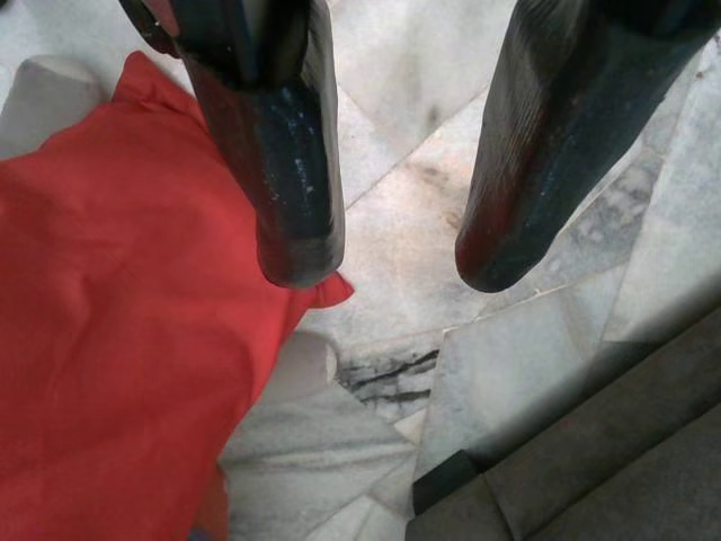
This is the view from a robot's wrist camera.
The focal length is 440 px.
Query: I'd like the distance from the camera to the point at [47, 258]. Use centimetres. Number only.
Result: 34.3
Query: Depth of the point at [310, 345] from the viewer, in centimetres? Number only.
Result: 68.8
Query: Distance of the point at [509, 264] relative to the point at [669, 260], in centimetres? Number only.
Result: 79.8
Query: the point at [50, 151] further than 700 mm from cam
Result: no
